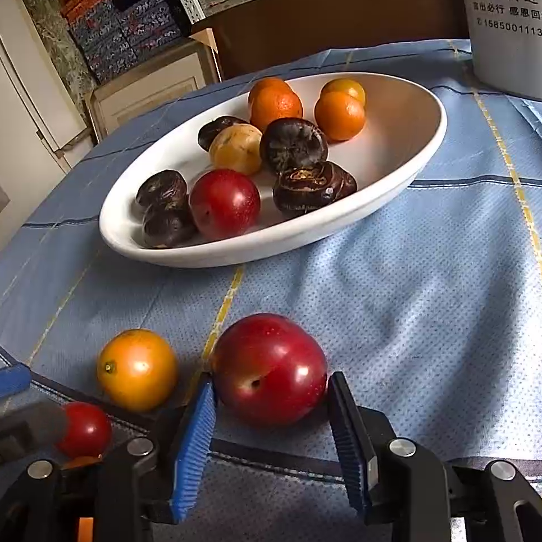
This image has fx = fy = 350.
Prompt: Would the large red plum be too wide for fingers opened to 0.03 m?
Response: yes

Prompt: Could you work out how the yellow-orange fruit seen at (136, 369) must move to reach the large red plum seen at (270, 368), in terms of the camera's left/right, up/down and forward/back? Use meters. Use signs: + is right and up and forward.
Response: (+0.05, +0.01, -0.02)

